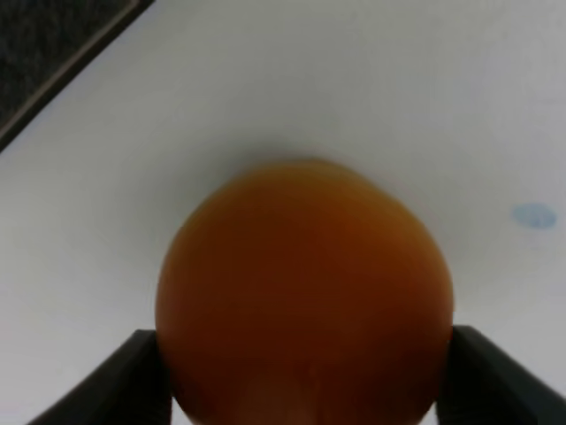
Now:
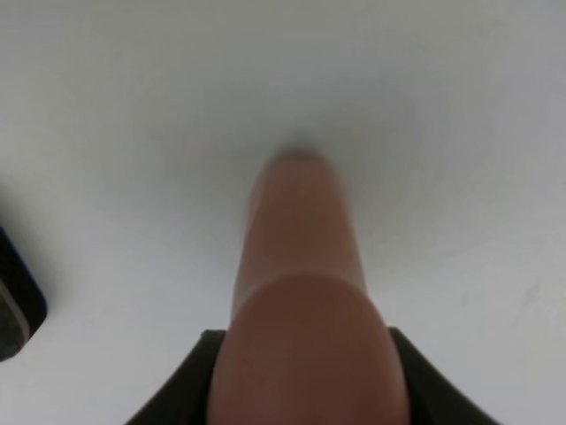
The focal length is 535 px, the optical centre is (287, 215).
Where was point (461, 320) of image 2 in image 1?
out of view
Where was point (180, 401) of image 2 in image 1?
on the gripper
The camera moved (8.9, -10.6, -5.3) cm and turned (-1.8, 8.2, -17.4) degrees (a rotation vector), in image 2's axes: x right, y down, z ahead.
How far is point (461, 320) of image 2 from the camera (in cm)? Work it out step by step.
Same point in image 1: out of view, so can't triangulate
Depth by eye: about 16.2 cm
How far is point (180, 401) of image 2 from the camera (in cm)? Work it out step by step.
Same point in image 1: it moves with the camera, so can't triangulate
Depth by eye: about 8.9 cm
